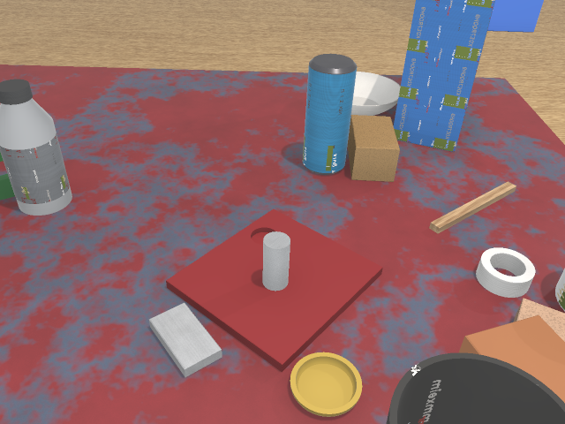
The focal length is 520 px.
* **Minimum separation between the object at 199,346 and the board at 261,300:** 0.7 cm
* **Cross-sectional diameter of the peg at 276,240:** 2.3 cm
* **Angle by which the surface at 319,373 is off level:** 0°
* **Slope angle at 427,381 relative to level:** 88°
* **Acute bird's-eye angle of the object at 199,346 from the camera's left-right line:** 53°
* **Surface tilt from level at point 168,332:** 0°
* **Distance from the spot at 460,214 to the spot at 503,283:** 11.4 cm
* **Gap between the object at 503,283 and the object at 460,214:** 5.7 cm
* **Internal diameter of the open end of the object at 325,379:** 4.6 cm
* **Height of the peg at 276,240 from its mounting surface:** 4.9 cm
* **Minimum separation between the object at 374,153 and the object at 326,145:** 0.6 cm
